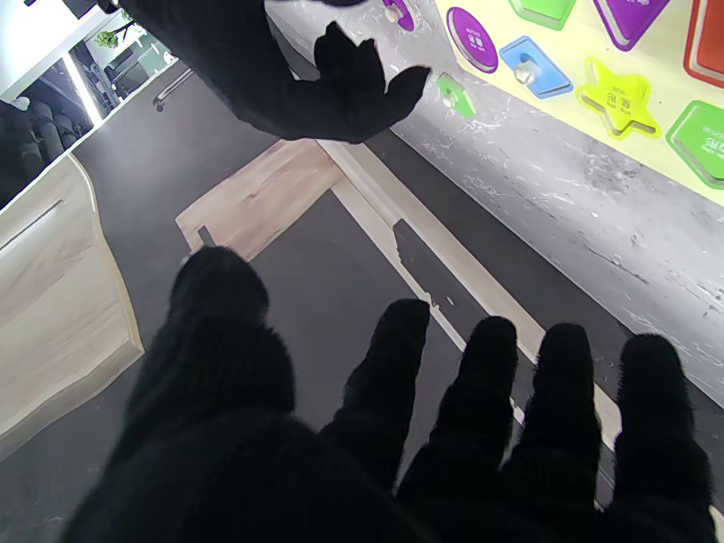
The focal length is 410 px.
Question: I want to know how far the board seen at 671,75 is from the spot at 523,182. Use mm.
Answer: 240 millimeters

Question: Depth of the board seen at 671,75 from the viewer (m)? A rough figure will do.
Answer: 0.15 meters

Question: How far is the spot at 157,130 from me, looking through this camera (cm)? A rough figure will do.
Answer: 100 centimeters

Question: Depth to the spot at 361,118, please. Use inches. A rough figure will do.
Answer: 9 inches

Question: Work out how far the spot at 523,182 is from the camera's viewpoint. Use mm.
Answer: 392 millimeters

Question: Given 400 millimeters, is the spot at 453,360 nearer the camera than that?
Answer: no

